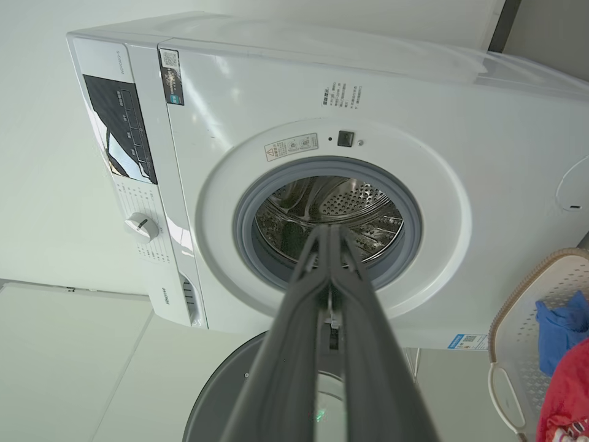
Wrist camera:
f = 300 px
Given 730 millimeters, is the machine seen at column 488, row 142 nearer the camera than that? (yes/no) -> Yes.
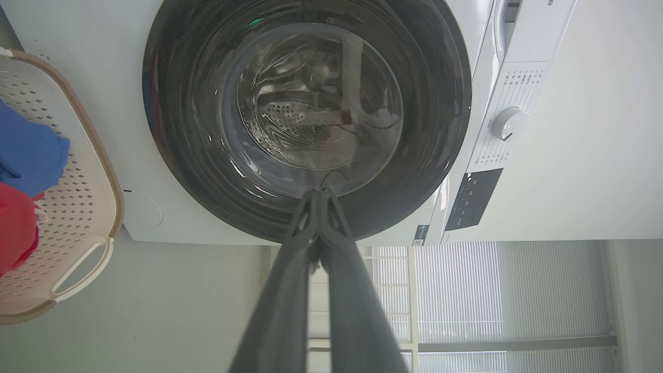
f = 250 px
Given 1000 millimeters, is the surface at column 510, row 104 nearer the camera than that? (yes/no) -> Yes.
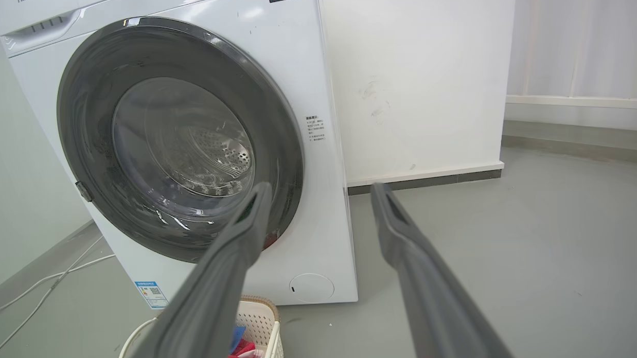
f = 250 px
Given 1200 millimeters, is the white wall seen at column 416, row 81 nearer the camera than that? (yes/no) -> Yes.
